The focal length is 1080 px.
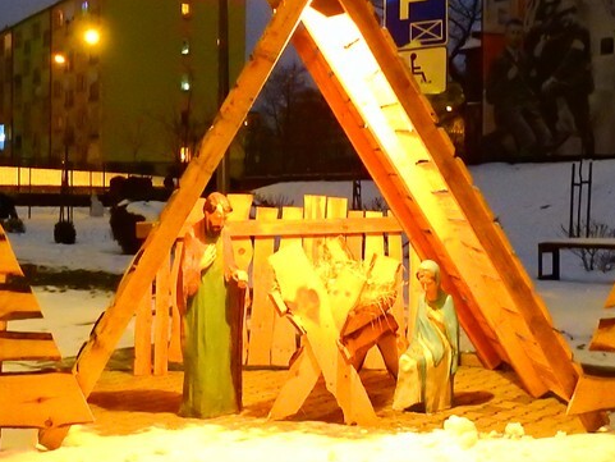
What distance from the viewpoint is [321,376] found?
7977 millimetres

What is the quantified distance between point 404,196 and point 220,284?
5.98ft

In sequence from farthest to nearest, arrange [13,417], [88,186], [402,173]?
[88,186]
[402,173]
[13,417]

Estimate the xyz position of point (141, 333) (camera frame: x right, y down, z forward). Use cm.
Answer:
(-143, 88, 931)

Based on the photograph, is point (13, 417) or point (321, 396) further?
point (321, 396)

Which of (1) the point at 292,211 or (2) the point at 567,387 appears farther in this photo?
(1) the point at 292,211

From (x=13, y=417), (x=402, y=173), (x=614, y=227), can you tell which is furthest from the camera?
(x=614, y=227)

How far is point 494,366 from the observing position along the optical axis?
9.63 metres

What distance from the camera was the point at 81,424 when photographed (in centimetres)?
664

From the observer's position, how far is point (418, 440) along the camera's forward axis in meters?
6.61

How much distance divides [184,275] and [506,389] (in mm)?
2885

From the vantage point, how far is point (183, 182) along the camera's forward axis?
7.14m

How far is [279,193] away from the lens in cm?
4088

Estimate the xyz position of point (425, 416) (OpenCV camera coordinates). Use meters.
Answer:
(0.82, 1.30, 7.53)

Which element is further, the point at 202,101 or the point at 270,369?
the point at 202,101

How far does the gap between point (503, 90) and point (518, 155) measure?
8.95ft

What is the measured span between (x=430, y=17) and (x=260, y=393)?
11.3 feet

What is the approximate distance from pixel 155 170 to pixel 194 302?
51.7m

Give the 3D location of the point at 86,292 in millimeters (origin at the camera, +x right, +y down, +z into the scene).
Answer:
(-3233, 898, 15897)

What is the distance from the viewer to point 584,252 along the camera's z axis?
22.0 m

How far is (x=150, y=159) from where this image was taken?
67.1m

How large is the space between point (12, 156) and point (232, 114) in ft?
214

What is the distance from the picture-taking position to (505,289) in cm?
731
